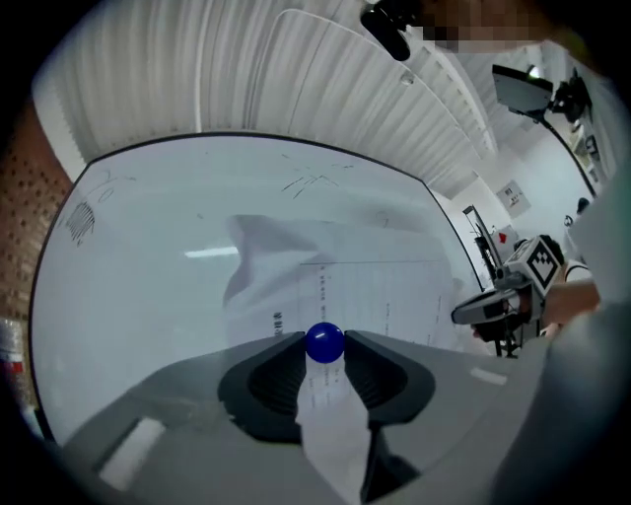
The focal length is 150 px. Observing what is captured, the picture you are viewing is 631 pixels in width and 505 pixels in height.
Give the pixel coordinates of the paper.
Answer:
[340, 281]

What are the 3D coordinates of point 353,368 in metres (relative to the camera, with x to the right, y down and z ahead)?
(0.025, 0.078, 0.085)

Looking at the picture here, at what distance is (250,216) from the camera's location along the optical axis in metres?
0.187

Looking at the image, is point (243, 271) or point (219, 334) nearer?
point (219, 334)

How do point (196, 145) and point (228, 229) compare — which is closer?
point (228, 229)

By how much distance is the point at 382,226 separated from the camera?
27.5cm

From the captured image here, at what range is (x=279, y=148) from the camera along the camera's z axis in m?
0.274

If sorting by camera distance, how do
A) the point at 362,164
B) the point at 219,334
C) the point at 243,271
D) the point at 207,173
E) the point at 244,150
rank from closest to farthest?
the point at 219,334 < the point at 243,271 < the point at 207,173 < the point at 244,150 < the point at 362,164

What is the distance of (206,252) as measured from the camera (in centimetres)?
14.8

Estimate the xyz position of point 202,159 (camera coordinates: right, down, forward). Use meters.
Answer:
(-0.201, -0.167, 0.197)

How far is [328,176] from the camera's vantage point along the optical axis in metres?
0.286

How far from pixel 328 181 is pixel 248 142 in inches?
7.51

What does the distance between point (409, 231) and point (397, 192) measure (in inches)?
5.52

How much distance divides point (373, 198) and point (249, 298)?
30.7 centimetres

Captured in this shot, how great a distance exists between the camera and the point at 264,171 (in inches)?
9.09

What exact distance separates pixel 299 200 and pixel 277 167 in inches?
3.50

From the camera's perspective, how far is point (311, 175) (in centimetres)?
26.8

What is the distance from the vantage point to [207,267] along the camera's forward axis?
0.466 ft

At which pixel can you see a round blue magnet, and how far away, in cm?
[325,341], 9.6 cm
